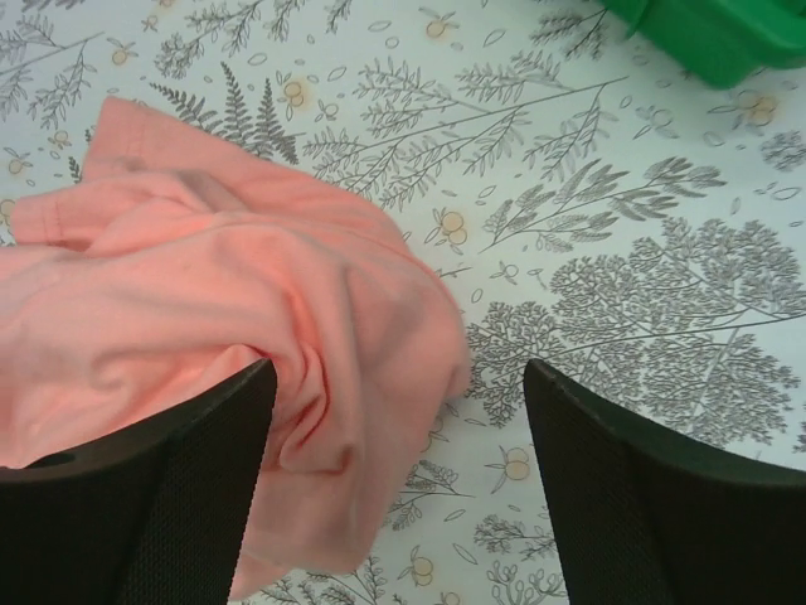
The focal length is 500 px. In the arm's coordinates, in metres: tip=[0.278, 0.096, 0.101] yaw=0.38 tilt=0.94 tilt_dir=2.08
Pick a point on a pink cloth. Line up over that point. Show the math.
Pink cloth: pixel (197, 259)
Spot straight below the gripper: (417, 364)
Error right in the image ≈ -0.074 m
Error up in the image ≈ 0.037 m
Image right, in the arm's axes = (cos(yaw), sin(yaw)) = (cos(0.38), sin(0.38)) = (0.929, 0.371)
Image up, in the arm's axes = (-sin(yaw), cos(yaw)) = (-0.371, 0.929)
Move = error right × image right + error up × image up = -0.074 × (0.929, 0.371) + 0.037 × (-0.371, 0.929) = (-0.082, 0.007) m
Goal = tip + move = (0.278, 0.096) + (-0.082, 0.007) = (0.196, 0.103) m
Distance to move = √((-0.082)² + 0.007²) = 0.082 m
Lined up to begin with (within 0.02 m)? 0.082 ≥ 0.02, so no
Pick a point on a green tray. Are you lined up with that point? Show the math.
Green tray: pixel (720, 38)
Spot straight below the gripper: (417, 364)
Error right in the image ≈ 0.111 m
Error up in the image ≈ 0.118 m
Image right, in the arm's axes = (cos(yaw), sin(yaw)) = (cos(0.38), sin(0.38)) = (0.929, 0.371)
Image up, in the arm's axes = (-sin(yaw), cos(yaw)) = (-0.371, 0.929)
Move = error right × image right + error up × image up = 0.111 × (0.929, 0.371) + 0.118 × (-0.371, 0.929) = (0.059, 0.151) m
Goal = tip + move = (0.278, 0.096) + (0.059, 0.151) = (0.337, 0.247) m
Distance to move = √(0.059² + 0.151²) = 0.162 m
Lined up (within 0.02 m)? 0.162 ≥ 0.02, so no
